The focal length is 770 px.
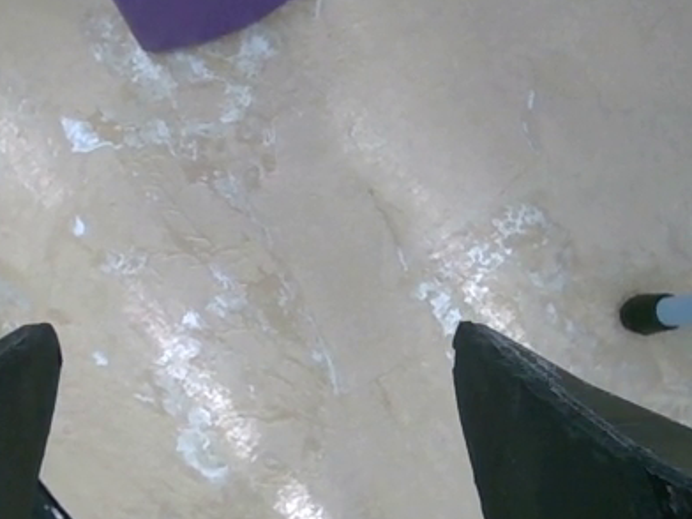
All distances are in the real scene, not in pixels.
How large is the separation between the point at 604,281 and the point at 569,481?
0.31 m

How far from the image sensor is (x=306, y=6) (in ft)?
1.25

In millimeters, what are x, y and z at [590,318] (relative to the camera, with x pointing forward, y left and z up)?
(392, -118, -29)

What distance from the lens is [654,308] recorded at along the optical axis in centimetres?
37.1

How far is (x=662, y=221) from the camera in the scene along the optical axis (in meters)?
0.39

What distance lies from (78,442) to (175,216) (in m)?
0.13

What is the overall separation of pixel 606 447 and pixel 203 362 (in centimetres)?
32.5

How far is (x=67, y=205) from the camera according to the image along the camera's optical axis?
38.9 centimetres

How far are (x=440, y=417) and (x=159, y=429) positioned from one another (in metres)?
0.15

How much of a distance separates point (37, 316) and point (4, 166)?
0.268 ft

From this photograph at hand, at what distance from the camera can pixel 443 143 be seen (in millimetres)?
386

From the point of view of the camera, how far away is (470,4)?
0.38 metres

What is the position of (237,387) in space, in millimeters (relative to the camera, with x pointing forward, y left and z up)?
(397, 57, -67)

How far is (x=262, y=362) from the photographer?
396mm

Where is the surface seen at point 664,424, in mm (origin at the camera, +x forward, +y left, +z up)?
(100, -39, -20)

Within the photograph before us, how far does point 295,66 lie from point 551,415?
30.7 cm

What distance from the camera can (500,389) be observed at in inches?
4.90

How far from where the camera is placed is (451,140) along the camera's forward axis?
38.5 cm
